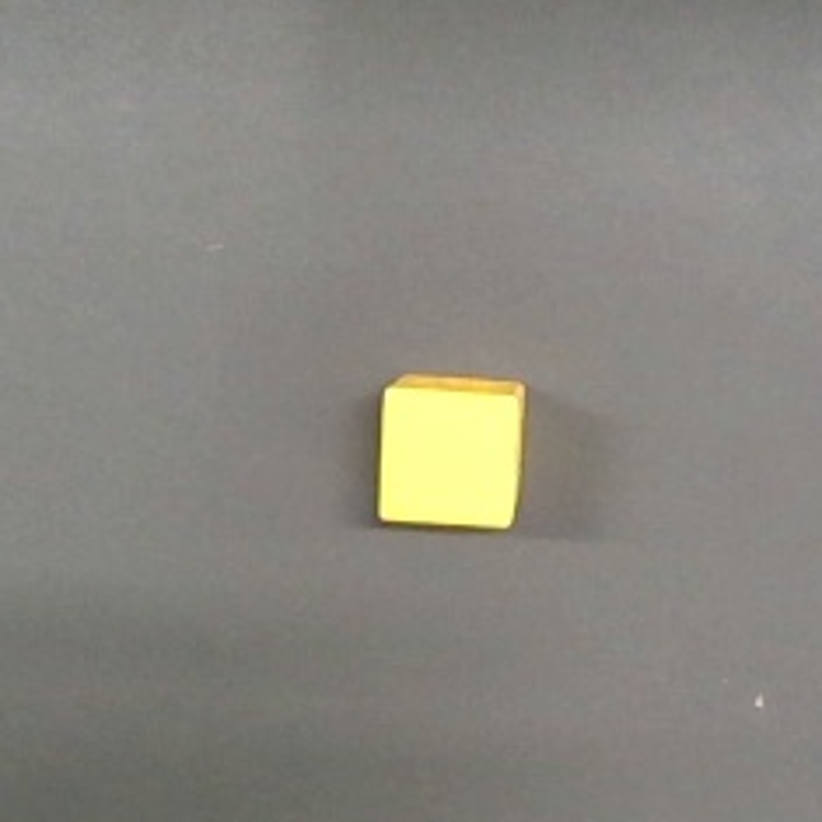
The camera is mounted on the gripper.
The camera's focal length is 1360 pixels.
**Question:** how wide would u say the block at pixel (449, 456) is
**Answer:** 2.0 inches

